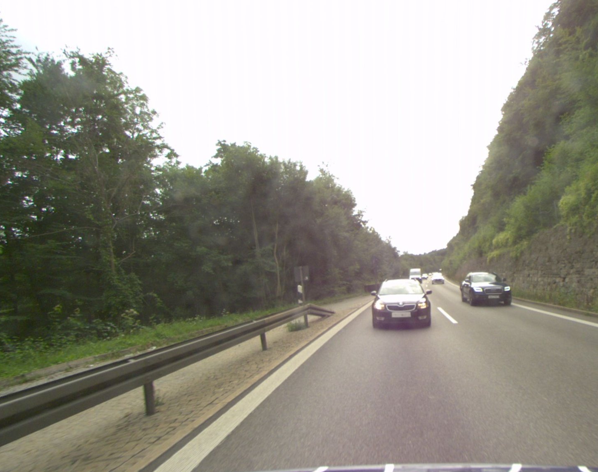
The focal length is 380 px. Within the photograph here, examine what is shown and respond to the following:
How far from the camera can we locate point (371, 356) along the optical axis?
24.5 ft

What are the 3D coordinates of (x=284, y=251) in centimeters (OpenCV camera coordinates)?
(-75, 124, 2973)

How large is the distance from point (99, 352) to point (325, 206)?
23.0 metres

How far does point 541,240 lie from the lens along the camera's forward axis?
62.8 ft

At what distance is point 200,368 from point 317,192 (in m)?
23.5

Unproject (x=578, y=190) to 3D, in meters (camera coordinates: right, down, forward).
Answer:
(13.20, -2.29, 15.58)

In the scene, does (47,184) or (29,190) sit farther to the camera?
(47,184)

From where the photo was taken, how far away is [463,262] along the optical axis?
199 feet

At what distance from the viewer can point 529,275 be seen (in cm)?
1996

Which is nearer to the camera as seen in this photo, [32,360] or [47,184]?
[32,360]

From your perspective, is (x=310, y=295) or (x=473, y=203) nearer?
(x=310, y=295)

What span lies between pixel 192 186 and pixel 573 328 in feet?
69.5

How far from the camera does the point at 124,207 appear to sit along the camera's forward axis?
2440 centimetres

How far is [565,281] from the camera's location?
1502 cm

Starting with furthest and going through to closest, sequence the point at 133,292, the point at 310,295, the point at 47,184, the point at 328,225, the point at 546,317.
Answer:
the point at 310,295 → the point at 328,225 → the point at 47,184 → the point at 133,292 → the point at 546,317

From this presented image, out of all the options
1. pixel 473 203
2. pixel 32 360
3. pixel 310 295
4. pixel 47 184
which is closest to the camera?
pixel 32 360

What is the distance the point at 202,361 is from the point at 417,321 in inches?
328

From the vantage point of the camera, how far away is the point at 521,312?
13021mm

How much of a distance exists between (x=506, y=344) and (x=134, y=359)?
10.7 m

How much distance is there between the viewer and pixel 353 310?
737 inches

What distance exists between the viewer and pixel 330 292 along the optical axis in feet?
116

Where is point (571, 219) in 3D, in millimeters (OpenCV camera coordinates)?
(13099, -918, 15814)

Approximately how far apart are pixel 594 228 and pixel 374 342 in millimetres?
11315
